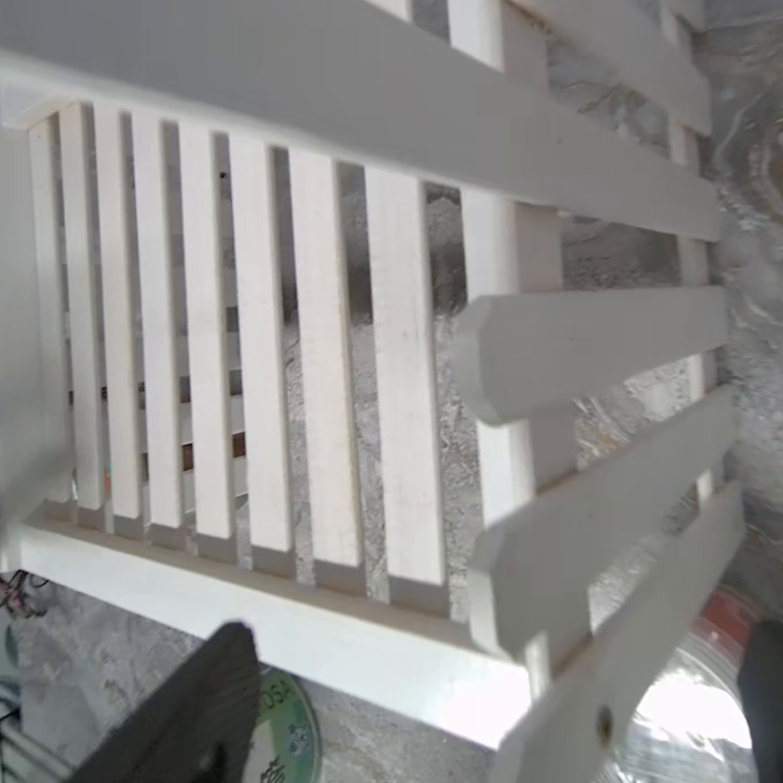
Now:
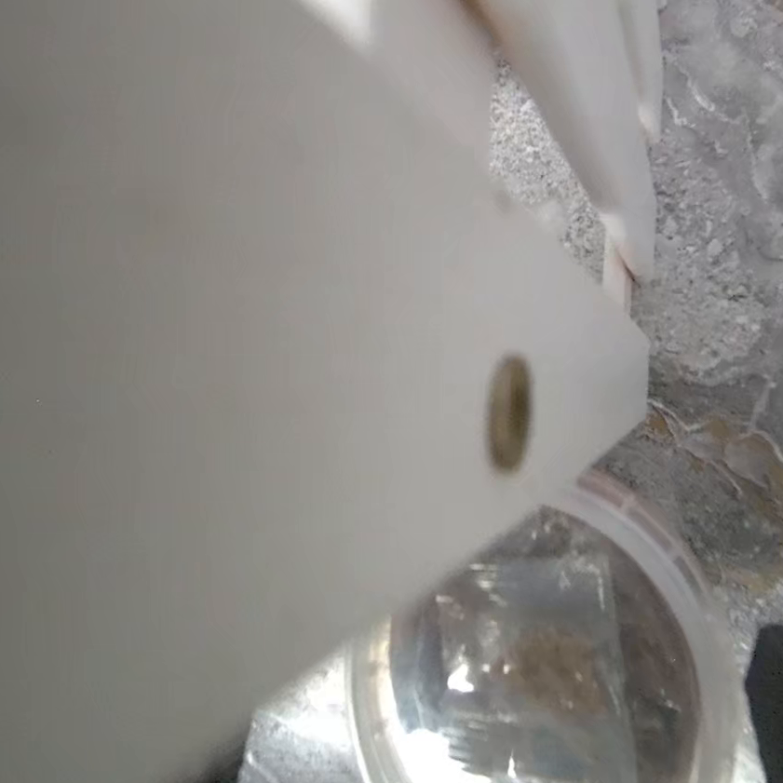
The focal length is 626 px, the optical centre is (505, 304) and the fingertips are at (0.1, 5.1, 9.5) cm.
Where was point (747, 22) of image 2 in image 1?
[782, 249]
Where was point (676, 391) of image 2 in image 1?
[763, 517]
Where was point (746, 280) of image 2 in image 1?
out of view
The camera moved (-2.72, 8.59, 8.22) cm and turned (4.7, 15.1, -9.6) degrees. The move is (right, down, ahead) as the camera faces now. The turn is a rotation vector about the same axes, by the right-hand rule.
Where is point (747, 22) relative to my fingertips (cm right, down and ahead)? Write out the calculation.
In image 1: (782, 249)
Lens distortion: small
Without the rotation = (782, 249) rotated by (-4.7, -15.1, 9.6) degrees = (603, 333)
Shift in y = 333 - 22 = 311 px
Pixels from centre = 333 - 304 = 29 px
Depth = (focal length * move down - pixels from centre * move ahead) / shift = (626 * 8.59 - 29 * 8.22) / 311 = (5377.34 - 238.38) / 311 = 5138.96 / 311 = 16.5 cm
Right of the camera: about 6.4 cm
Down from the camera: about -6.9 cm
Offset = (right, down, depth) - fingertips = (6.4, -6.9, 16.5) - (0.1, 5.1, 9.5) = (6.3, -12.0, 7.0) cm
Would closing now pinch that exact spot? no
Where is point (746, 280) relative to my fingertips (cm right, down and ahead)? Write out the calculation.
In image 1: out of view, so can't triangulate
Depth by eye: about 16.5 cm
Right of the camera = (x - centre x) * depth / focal length = (746 - 505) * 16.5 / 626 = 6.4 cm
Down from the camera = (y - centre y) * depth / focal length = (280 - 304) * 16.5 / 626 = -0.6 cm
Offset = (right, down, depth) - fingertips = (6.4, -0.6, 16.5) - (0.1, 5.1, 9.5) = (6.3, -5.7, 7.0) cm
Would closing now pinch that exact spot? no
